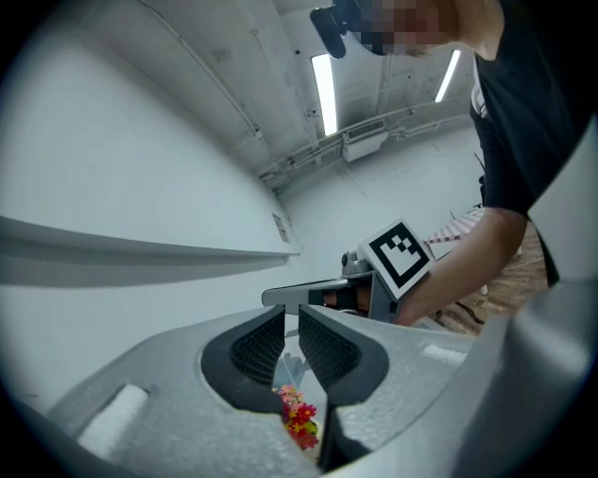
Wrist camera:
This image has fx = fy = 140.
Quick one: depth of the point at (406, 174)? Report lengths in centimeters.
The estimated depth of the point at (406, 174) from the camera is 260.7 cm.
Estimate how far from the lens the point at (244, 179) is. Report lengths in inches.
The point at (244, 179) lies at roughly 74.1 in from the camera.
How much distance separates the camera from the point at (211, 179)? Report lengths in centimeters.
The point at (211, 179) has a depth from the camera of 111.1 cm.
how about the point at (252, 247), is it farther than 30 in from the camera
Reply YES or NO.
YES
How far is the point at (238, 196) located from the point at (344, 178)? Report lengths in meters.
From the point at (238, 196) to the point at (344, 178) it is 2.455 m.
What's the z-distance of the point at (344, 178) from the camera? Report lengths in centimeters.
In camera coordinates, the point at (344, 178) has a depth of 300.3 cm.
